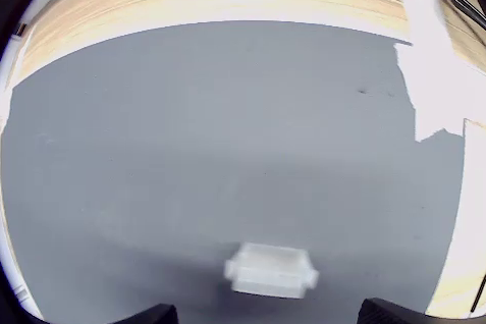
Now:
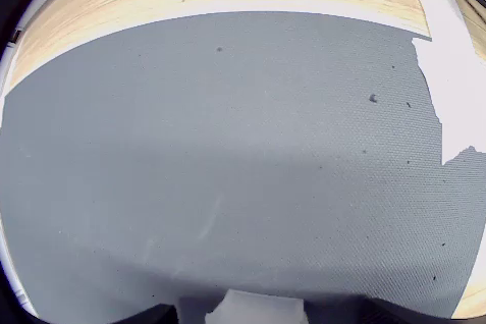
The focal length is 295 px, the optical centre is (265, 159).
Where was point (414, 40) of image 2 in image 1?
[396, 45]
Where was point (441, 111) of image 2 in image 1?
[417, 102]
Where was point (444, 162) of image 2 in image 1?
[419, 140]
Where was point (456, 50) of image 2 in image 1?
[435, 53]
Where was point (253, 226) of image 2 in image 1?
[266, 187]
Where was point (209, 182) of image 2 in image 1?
[232, 152]
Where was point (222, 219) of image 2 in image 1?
[242, 181]
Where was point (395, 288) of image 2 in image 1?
[382, 247]
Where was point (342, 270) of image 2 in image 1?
[337, 226]
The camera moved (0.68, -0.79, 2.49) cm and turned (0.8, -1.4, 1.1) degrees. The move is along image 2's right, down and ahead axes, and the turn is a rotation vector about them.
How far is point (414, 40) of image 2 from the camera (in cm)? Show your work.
Same point in image 1: (396, 45)
Lens distortion: too large to triangulate
Depth ≈ 7.8 cm
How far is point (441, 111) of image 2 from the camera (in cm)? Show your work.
Same point in image 1: (417, 102)
Lens distortion: too large to triangulate
Depth ≈ 7.7 cm
